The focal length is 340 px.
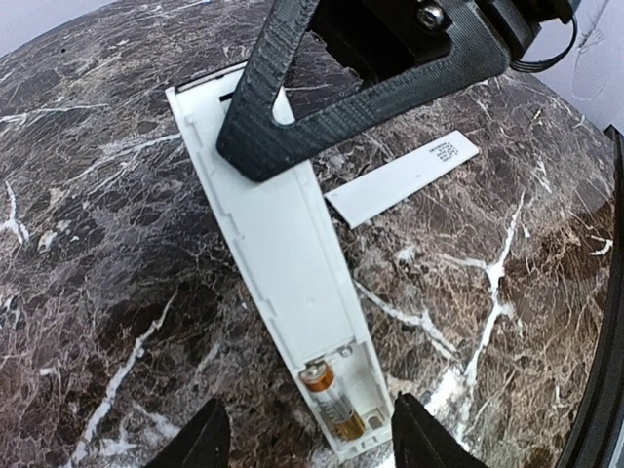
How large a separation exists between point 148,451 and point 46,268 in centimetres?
12.1

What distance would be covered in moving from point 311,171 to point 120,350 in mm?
133

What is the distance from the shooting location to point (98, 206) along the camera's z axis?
186 mm

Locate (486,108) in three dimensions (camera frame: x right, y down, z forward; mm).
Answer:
(196, -136, 306)

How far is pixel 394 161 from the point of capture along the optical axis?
23.1cm

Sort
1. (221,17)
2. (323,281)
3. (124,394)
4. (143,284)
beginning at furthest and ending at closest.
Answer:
(221,17), (143,284), (124,394), (323,281)

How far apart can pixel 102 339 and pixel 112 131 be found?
0.160m

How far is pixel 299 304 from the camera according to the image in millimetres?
96

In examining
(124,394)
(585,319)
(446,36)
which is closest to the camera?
(446,36)

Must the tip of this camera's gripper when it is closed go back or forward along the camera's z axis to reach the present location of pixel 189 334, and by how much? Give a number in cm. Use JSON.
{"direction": "forward", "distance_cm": 6.3}

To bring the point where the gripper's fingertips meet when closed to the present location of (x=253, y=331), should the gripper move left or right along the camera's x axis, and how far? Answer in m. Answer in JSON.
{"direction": "left", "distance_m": 0.028}

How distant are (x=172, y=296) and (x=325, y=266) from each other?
10.4 cm

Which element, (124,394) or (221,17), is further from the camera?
(221,17)

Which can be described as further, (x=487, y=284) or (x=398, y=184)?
(x=398, y=184)

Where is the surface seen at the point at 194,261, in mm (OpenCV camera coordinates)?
(-60, 15, 176)

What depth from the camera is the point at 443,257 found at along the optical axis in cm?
19.8

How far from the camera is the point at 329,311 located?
0.099 m

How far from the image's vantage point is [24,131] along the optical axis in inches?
8.38

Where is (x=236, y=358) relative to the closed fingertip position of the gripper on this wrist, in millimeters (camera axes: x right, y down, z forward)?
(-35, 6, 61)

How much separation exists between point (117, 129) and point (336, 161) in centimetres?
17.0

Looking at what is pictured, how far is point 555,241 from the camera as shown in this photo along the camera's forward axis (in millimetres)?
221

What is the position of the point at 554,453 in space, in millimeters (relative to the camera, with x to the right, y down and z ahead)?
(155, 135, 135)

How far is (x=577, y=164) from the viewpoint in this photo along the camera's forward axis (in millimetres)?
290

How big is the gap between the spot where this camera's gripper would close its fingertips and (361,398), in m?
0.031

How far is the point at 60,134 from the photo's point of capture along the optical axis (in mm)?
215

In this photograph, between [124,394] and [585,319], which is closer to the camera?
[124,394]

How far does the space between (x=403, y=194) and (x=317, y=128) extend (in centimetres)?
15.4
